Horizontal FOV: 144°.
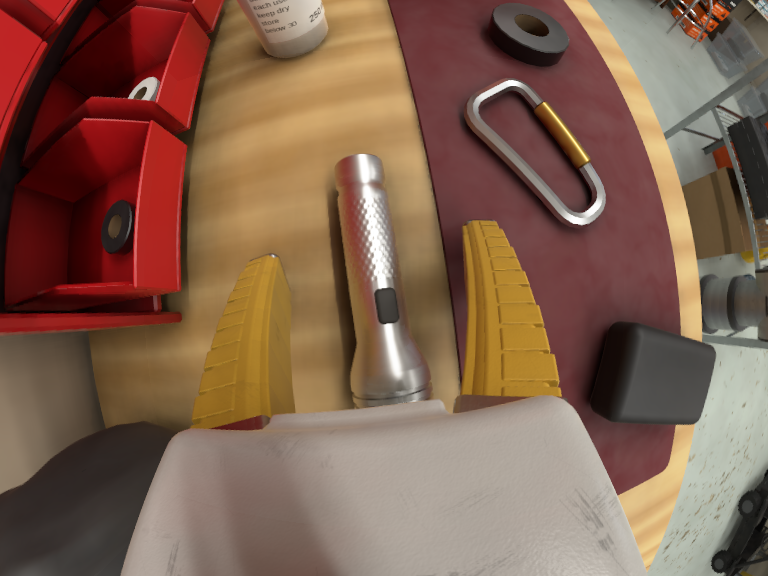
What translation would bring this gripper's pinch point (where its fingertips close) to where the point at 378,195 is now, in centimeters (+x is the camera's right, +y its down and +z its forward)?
(0.4, -3.5, -0.6)

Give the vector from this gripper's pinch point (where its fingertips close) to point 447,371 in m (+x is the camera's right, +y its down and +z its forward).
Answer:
(0.046, 0.067, 0.014)

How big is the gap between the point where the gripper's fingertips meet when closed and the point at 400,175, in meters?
0.064

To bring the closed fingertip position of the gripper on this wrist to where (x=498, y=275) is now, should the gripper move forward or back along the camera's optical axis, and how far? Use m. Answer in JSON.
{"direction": "back", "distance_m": 0.065}

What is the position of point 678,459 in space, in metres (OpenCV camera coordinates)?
(0.283, 0.165, 0.161)

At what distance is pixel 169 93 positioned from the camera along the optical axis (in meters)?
0.140

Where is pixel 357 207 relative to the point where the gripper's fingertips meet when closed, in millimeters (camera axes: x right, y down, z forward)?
(-7, -27, -9)

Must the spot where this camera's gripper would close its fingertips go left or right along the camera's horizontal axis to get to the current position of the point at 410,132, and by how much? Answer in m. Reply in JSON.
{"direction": "right", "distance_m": 0.025}

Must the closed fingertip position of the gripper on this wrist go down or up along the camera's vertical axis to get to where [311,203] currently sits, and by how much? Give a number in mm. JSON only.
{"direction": "up", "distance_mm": 40}

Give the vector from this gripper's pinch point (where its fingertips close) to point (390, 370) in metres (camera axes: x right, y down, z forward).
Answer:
(0.010, 0.055, -0.025)

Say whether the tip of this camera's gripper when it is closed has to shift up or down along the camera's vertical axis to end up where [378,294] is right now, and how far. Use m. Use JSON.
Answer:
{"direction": "down", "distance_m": 0.019}

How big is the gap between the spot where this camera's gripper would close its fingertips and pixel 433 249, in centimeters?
4.2

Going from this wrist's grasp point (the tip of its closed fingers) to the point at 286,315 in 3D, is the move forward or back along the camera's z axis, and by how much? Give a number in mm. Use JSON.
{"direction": "back", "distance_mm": 24}

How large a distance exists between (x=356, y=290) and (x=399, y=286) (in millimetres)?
22

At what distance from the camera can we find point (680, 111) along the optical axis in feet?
3.434

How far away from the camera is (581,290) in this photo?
174mm

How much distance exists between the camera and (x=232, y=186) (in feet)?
0.645

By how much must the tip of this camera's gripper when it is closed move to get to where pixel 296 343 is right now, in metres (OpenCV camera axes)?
(-0.049, 0.051, 0.020)

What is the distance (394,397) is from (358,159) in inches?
5.03
